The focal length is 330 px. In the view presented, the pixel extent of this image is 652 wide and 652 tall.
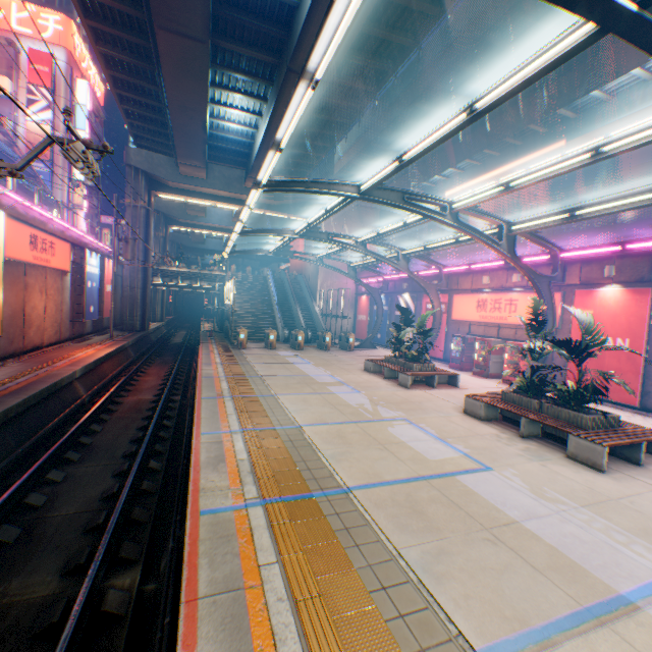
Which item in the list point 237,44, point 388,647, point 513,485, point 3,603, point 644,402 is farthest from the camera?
point 237,44

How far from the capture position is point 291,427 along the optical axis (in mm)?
8297

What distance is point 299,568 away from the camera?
12.5 feet

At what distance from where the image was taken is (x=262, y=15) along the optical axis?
1409cm

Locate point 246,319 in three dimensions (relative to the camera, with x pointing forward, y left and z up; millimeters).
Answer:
(28938, 7099, 588)

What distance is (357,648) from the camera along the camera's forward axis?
296 cm

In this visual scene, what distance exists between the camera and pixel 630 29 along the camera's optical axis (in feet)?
12.9

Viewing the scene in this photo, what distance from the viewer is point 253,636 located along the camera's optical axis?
3023 mm

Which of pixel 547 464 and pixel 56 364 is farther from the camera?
pixel 56 364

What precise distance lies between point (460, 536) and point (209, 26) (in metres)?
18.2

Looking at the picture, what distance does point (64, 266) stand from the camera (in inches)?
702

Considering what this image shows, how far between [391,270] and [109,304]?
22555mm

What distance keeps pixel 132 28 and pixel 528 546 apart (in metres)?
23.4

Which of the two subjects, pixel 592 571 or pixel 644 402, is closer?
pixel 592 571

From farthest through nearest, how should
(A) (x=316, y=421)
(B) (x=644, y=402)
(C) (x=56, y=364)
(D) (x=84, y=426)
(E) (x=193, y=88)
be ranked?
(E) (x=193, y=88)
(C) (x=56, y=364)
(B) (x=644, y=402)
(D) (x=84, y=426)
(A) (x=316, y=421)

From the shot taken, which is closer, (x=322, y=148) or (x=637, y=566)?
(x=637, y=566)

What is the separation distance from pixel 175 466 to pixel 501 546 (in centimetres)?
781

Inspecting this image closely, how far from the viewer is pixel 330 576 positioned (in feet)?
12.3

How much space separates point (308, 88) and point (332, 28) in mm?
1189

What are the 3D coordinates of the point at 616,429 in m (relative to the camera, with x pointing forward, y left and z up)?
(7.89, -7.04, -2.50)

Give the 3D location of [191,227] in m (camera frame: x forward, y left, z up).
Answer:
(42.94, 17.78, 12.95)

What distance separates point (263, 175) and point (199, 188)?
24.2 m

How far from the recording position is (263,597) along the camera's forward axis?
3.43m
